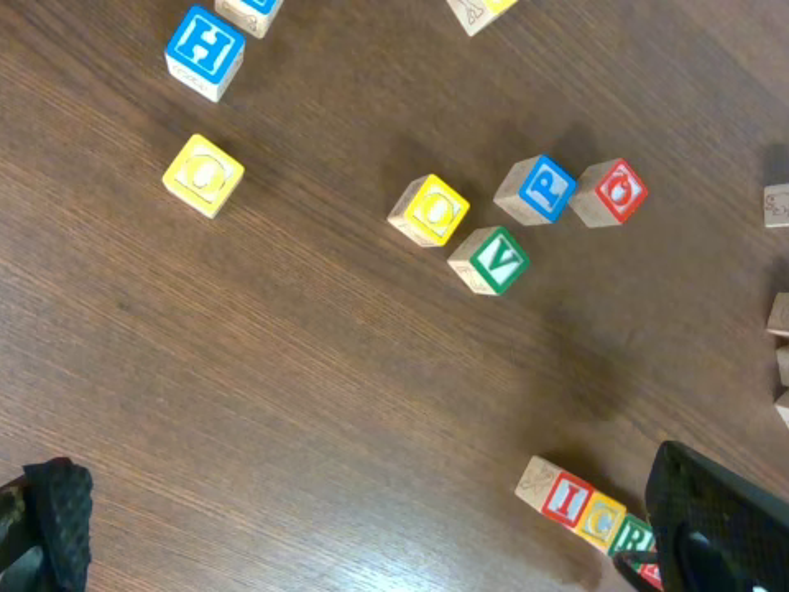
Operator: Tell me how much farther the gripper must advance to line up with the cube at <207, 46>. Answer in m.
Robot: 0.224 metres.
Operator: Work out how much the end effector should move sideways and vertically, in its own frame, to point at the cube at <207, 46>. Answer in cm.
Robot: 7.2 centimetres to the left, then 6.8 centimetres up.
